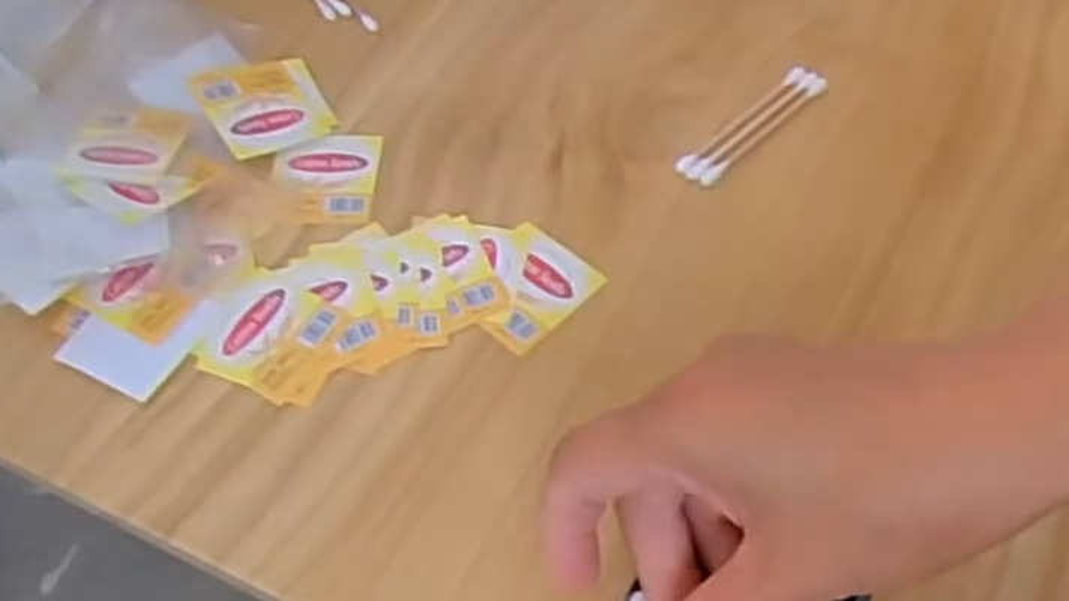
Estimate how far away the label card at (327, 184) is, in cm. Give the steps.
Edges: (271, 173), (378, 173)
Physical span ≈ 4.0 cm
Span in the image = 378 − 271 = 107 px
Focal length ≈ 1140 px
Depth = focal length × physical span / span in the image = 1140 × 4.0 / 107 = 42.6 cm
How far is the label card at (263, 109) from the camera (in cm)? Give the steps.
Edges: (209, 121), (317, 85)
Physical span ≈ 4.4 cm
Span in the image = √((317 − 209)² + (121 − 85)²) = 114 px
Depth = focal length × physical span / span in the image = 1140 × 4.4 / 114 = 44.0 cm
